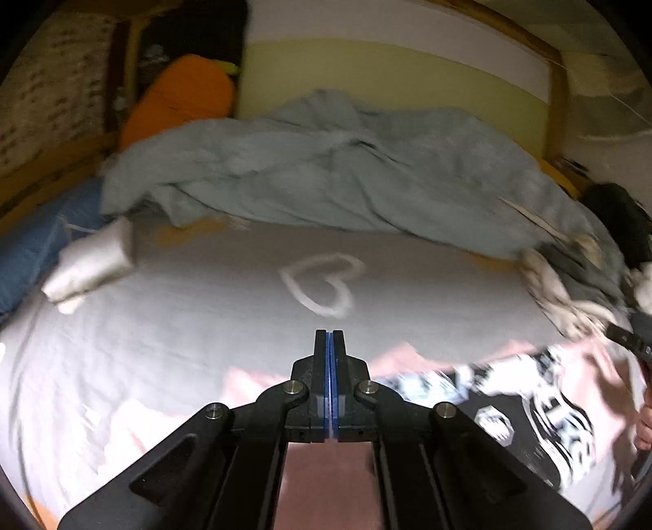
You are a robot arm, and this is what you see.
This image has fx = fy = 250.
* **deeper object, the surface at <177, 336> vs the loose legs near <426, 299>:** not found
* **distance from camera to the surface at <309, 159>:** 20 in
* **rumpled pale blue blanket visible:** yes
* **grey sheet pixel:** <212, 326>
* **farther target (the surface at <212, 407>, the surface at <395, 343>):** the surface at <395, 343>
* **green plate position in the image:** not visible
